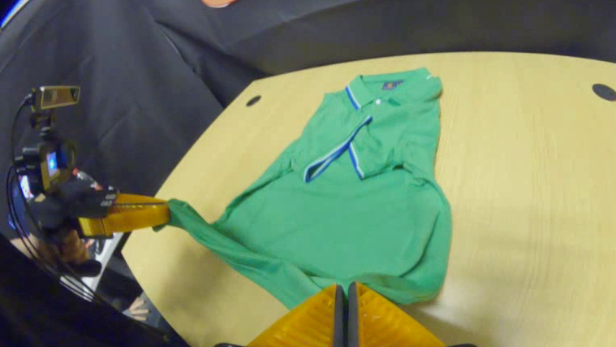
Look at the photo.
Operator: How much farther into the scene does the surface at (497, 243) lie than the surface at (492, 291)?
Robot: 2.7 centimetres
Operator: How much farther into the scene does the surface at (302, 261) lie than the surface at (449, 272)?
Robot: 8.6 centimetres
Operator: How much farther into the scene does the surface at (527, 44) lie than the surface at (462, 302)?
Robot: 15.1 centimetres
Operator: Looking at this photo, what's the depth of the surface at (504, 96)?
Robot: 30.5 centimetres
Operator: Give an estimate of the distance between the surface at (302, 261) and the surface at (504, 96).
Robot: 40.4 centimetres
